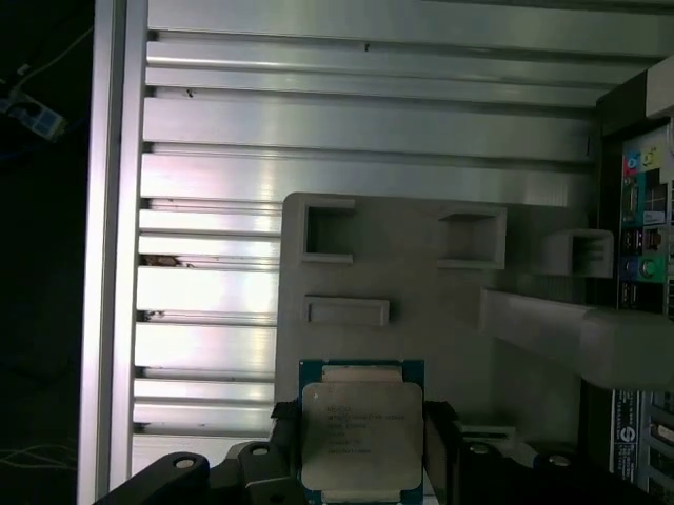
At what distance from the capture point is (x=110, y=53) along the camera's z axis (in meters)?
0.29

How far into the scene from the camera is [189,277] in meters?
0.29

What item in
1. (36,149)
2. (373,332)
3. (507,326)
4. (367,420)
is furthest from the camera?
(36,149)

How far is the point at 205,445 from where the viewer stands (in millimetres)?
293

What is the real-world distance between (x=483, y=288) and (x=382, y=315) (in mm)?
75

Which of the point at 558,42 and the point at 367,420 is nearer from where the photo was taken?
the point at 367,420

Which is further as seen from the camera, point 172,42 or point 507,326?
point 172,42

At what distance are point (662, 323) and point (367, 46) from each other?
9.77 inches

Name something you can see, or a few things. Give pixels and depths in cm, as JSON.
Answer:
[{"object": "cpu", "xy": [360, 429], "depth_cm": 14.0}]

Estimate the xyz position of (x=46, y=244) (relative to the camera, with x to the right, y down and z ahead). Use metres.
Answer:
(-0.745, -0.034, 1.058)

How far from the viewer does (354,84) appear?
29.4cm

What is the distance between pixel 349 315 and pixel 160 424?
0.513 ft

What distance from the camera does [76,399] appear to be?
42.36 inches

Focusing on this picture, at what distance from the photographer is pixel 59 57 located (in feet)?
3.46

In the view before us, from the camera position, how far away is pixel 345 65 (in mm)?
294

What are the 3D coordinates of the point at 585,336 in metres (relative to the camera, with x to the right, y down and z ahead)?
(0.099, 0.031, 0.165)

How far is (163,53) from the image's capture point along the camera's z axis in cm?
29.0

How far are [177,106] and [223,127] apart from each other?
1.40 inches
